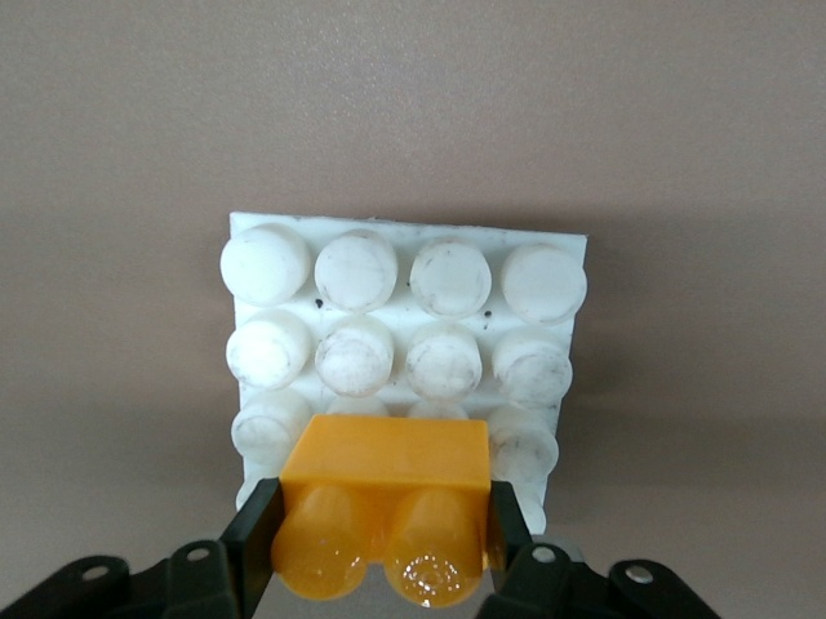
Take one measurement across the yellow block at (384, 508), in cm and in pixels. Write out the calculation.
Real size ≈ 5.8 cm
Opposite edges: (286, 503), (485, 515)
Size in pixels = sqrt((485 - 286)^2 + (515 - 503)^2) = 199 px
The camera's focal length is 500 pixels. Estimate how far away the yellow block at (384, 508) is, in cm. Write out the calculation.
Depth = focal length * real size / size in pixels = 500 * 5.8 / 199 = 14.6 cm
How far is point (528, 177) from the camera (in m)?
0.176
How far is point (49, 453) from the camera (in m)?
0.215
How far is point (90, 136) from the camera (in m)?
0.175
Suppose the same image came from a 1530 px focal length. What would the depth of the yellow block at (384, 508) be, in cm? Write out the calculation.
Depth = focal length * real size / size in pixels = 1530 * 5.8 / 199 = 44.6 cm
